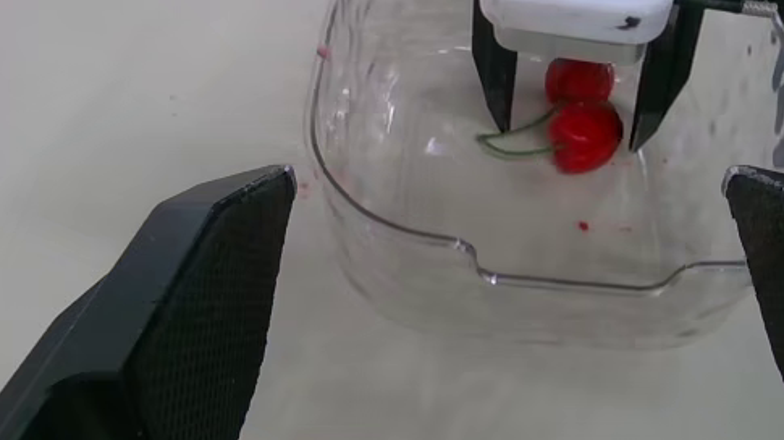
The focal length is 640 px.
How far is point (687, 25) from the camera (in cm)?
20.6
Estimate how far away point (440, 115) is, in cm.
28.2
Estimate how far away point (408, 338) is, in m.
0.220
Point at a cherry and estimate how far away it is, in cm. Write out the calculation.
Pixel: (573, 81)
Opposite edges: (545, 81), (613, 81)
Size in the image = 613 − 545 = 68 px
True size ≈ 2.9 cm
Distance = focal length × true size / size in the image = 640 × 2.9 / 68 = 27.3 cm
